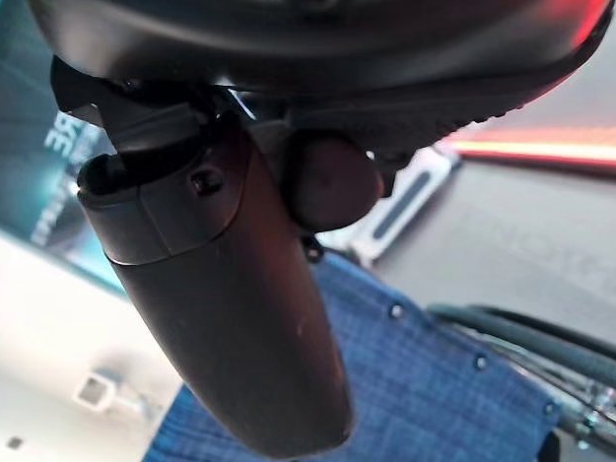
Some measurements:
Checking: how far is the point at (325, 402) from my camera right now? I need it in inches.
From the viewpoint of this photo, the point at (325, 402) is 3.2 inches away.
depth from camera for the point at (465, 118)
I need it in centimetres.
Relative to the camera, the point at (465, 118) sits at a depth of 6.1 centimetres.
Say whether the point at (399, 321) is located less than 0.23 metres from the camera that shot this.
no
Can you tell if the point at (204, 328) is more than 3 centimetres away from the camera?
yes
